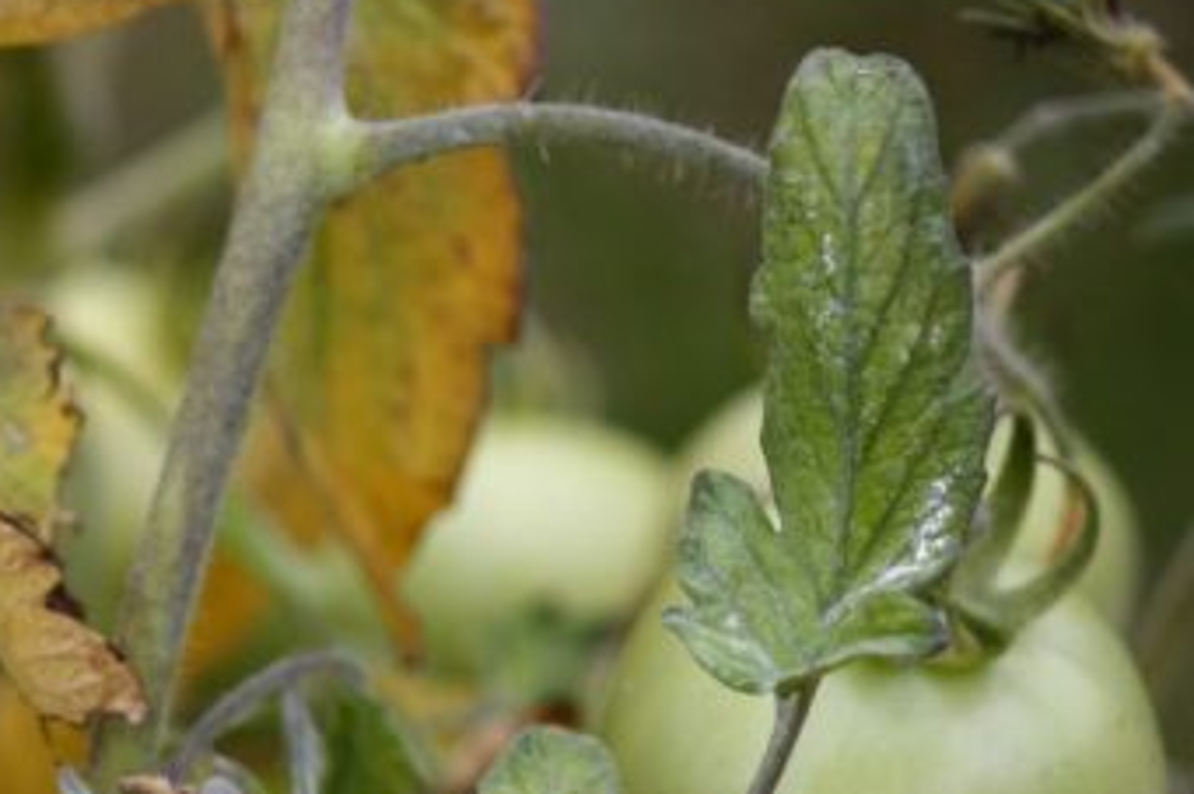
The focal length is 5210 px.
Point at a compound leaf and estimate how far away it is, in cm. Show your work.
Position in the image: (845, 400)
Edge pixels: (803, 680), (887, 64)
Apparent size = √((887 - 803)² + (680 - 64)²) = 622 px
Actual size ≈ 6.5 cm
Depth = focal length × actual size / apparent size = 5210 × 6.5 / 622 = 54.4 cm
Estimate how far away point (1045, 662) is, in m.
0.61
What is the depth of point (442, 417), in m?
0.69
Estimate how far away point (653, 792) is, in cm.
61.3
